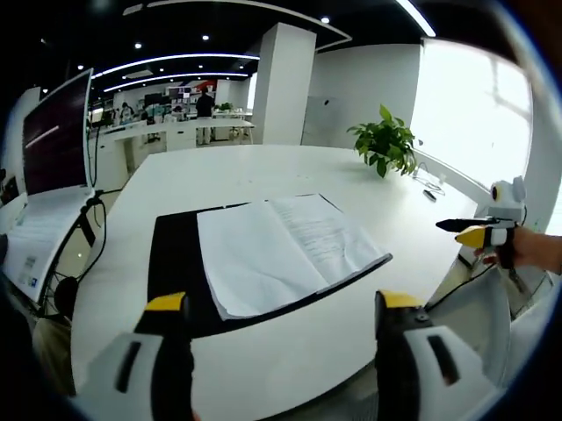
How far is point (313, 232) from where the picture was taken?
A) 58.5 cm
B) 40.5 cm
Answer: B
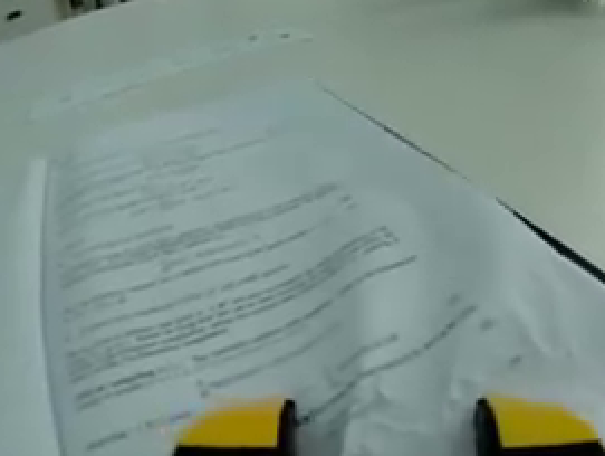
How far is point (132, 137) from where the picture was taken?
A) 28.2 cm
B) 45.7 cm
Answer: A
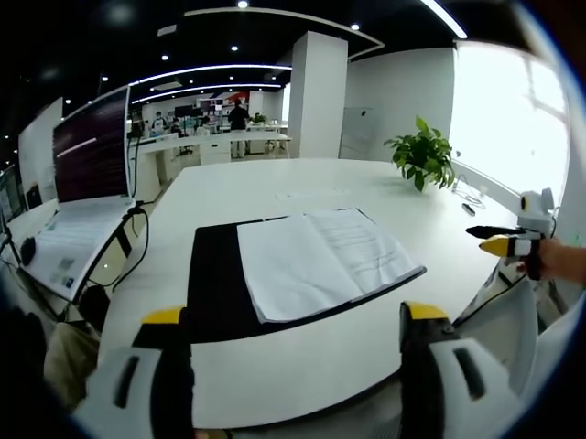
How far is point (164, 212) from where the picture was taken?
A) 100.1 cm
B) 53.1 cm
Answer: B
